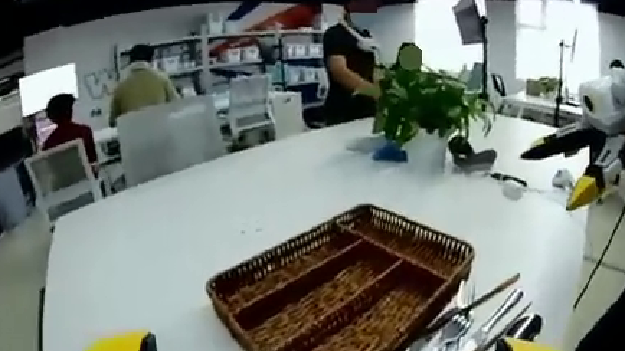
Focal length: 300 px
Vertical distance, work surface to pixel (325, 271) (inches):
0.9
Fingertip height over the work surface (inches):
9.2
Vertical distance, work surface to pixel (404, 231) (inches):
0.8
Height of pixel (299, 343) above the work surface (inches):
1.0
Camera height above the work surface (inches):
13.0
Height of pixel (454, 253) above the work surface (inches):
0.8
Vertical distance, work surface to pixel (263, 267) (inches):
0.8
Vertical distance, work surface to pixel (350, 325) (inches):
0.0
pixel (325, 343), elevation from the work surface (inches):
0.0
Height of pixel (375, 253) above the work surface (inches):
1.2
